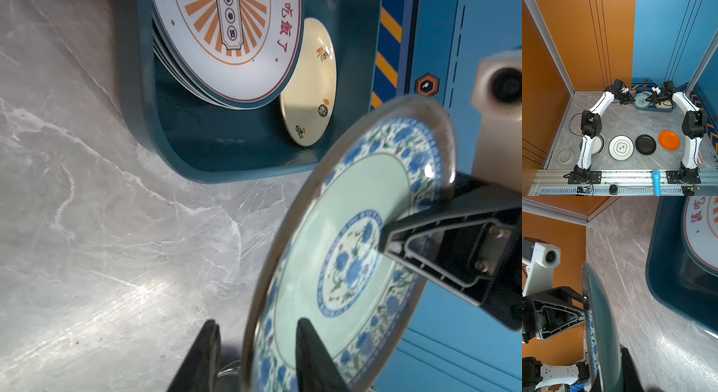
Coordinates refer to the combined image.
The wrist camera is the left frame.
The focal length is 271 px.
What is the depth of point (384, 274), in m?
0.165
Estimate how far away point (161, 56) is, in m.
0.196
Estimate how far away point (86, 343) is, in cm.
21.2
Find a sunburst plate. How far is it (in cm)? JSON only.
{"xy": [229, 19], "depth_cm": 23.5}
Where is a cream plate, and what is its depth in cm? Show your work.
Location: (311, 81)
Edge pixels: (294, 140), (328, 34)
Apparent size = sqrt((328 - 294)^2 + (140 - 34)^2) = 111 px
Actual size ≈ 15.1 cm
Distance = focal length * actual size / apparent size = 271 * 15.1 / 111 = 36.9 cm
